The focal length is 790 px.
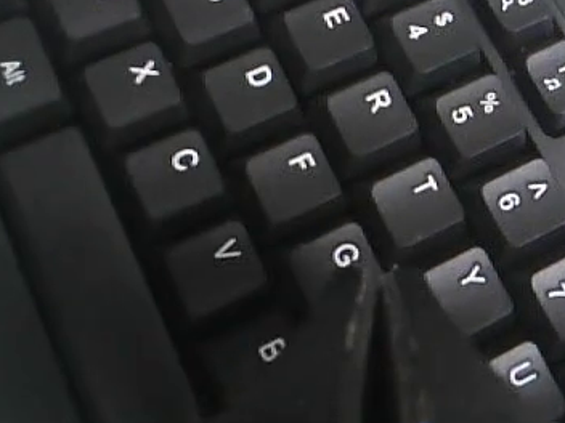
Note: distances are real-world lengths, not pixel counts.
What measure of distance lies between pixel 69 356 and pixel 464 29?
94 mm

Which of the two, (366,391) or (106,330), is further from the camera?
(106,330)

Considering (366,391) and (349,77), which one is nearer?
(366,391)

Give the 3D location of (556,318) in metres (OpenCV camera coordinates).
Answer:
(0.049, 0.019, 0.141)

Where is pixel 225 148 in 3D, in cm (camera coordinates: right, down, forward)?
(-1.1, -1.2, 14.9)

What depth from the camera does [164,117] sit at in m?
0.149

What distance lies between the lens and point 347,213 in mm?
148

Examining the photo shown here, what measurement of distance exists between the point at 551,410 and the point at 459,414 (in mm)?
72

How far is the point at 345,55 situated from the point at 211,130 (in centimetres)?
2.9

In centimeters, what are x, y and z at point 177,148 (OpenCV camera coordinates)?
(-1.9, -1.2, 14.7)

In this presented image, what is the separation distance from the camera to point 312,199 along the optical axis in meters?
0.145

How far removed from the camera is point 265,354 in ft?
0.460

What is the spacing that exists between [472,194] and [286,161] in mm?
36

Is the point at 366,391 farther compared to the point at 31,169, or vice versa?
the point at 31,169

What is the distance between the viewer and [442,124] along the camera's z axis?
5.83 inches

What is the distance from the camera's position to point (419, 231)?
5.67 inches

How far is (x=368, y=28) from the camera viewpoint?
0.155 metres

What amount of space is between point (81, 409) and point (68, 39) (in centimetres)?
6.6

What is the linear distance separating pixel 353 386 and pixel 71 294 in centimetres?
7.4

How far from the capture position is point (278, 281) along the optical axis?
14.4 cm

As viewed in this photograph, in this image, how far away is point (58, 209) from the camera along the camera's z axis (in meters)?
0.146
